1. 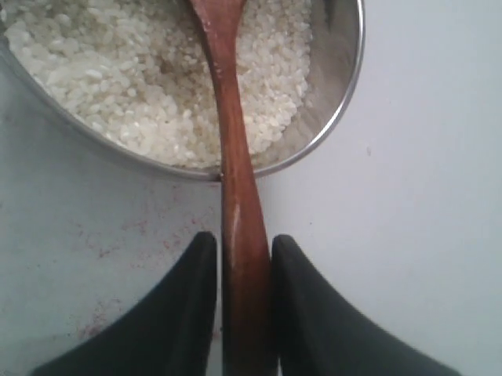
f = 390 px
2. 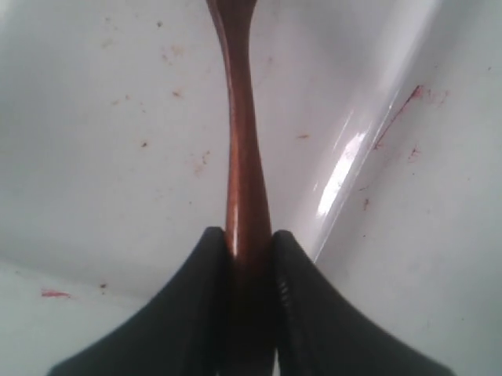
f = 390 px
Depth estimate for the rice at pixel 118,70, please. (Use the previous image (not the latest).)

Roughly 13cm

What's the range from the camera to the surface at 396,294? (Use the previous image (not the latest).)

Roughly 26cm

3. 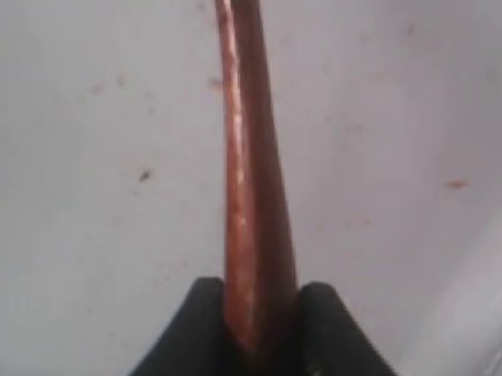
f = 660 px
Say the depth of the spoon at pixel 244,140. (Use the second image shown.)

Roughly 11cm

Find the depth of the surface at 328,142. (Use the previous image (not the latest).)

Roughly 20cm

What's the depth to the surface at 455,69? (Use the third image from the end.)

Roughly 33cm

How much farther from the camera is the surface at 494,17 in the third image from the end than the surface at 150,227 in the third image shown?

22cm

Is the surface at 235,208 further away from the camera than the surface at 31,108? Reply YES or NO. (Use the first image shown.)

NO

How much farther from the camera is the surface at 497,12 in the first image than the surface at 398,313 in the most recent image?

22cm

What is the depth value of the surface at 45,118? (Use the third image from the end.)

Roughly 16cm

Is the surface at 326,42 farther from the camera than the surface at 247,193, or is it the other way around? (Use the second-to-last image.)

The surface at 326,42

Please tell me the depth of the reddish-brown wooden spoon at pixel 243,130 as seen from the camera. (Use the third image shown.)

Roughly 11cm

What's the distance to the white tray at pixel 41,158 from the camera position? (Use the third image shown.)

Roughly 15cm

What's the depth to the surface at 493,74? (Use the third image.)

Roughly 16cm

